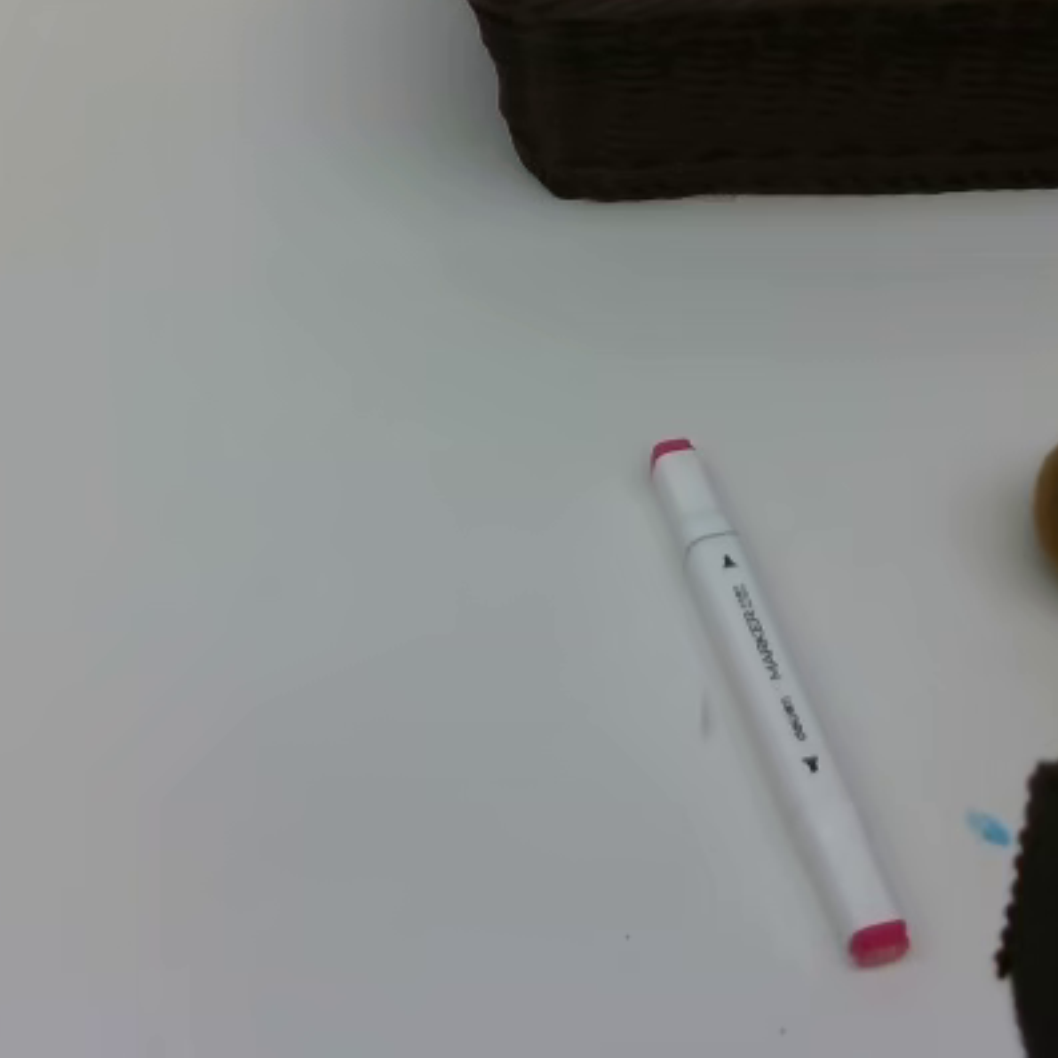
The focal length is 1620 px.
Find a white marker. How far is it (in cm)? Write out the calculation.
Location: (774, 699)
Endpoints: (662, 442), (885, 964)
Apparent size = √((885 − 662)² + (964 − 442)²) = 568 px
Actual size ≈ 15.4 cm
Distance from the camera = focal length × actual size / apparent size = 1620 × 15.4 / 568 = 43.9 cm
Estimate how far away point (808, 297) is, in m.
0.52
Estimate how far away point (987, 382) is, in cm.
49.6
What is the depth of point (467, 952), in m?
0.38
